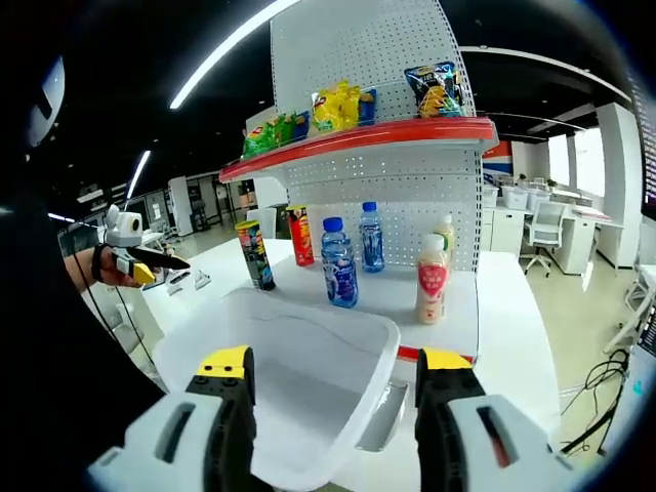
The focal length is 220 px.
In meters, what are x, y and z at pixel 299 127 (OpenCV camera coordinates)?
(-0.130, -0.410, 0.658)

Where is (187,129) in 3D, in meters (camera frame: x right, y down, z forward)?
(-2.870, -2.226, 2.924)

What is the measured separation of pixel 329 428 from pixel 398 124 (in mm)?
579

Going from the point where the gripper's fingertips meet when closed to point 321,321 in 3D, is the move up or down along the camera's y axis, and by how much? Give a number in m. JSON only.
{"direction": "down", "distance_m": 0.091}

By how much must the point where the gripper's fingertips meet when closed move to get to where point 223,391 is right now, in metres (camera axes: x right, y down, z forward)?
(-0.052, -0.004, -0.071)

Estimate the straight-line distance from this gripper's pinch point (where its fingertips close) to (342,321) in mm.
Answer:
262

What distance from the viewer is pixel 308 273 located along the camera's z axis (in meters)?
0.703

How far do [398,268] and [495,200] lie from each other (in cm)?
214.6

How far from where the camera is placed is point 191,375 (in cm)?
33.1

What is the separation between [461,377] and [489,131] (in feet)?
1.022

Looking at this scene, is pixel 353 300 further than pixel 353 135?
Yes

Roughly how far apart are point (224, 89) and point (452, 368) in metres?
3.487

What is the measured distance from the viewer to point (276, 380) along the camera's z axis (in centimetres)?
46.5

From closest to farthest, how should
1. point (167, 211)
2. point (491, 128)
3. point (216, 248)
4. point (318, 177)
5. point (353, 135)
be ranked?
point (491, 128)
point (353, 135)
point (318, 177)
point (216, 248)
point (167, 211)

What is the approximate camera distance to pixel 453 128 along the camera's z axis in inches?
9.68

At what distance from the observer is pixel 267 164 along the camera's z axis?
0.447 m

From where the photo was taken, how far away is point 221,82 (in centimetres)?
194.7

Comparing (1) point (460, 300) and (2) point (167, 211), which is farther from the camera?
(2) point (167, 211)

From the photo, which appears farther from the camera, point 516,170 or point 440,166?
point 516,170

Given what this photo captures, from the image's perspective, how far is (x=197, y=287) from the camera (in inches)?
41.18

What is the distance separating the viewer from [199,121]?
2.819m

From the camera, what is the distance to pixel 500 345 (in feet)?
1.389

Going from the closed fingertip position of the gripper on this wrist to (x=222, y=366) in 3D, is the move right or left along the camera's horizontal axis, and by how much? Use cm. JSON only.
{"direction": "left", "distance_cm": 5.9}

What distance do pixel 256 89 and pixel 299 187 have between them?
286.1 centimetres

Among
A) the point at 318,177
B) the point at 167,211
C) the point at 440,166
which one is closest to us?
the point at 440,166

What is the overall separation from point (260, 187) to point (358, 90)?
340.5 cm

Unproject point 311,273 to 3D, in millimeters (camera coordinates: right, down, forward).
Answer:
(-86, 88, 700)
